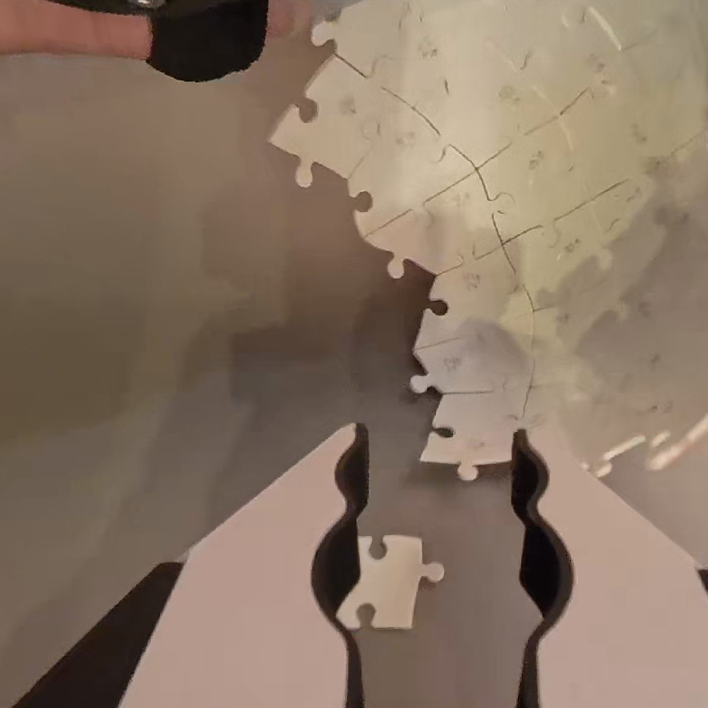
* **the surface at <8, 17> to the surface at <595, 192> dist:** 14.0 centimetres.
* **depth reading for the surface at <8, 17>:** 13.8 centimetres.
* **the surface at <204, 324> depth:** 23.1 centimetres.
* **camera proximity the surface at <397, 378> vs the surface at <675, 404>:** The surface at <675, 404>.
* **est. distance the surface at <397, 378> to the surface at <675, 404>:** 8.9 centimetres.
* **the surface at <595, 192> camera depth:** 19.5 centimetres.
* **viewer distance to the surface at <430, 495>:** 19.4 centimetres.
